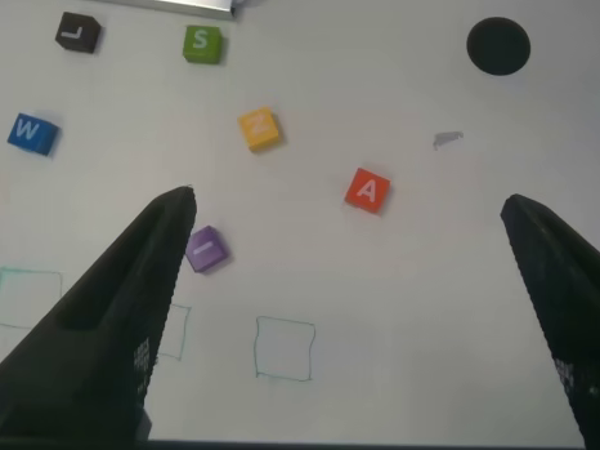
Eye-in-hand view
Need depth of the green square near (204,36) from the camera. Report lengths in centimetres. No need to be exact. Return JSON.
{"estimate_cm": 38}

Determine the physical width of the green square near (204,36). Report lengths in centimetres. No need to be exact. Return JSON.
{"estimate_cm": 3}

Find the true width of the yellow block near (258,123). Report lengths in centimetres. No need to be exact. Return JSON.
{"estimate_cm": 3}

